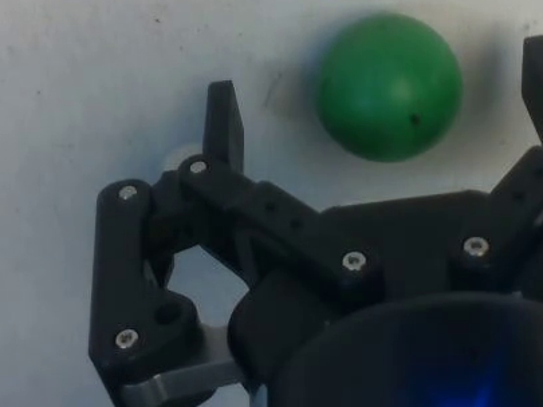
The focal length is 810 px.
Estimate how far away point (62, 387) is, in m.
0.351
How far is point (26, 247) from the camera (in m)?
0.301
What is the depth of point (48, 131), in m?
0.270
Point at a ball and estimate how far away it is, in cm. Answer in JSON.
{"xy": [388, 99], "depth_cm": 21.9}
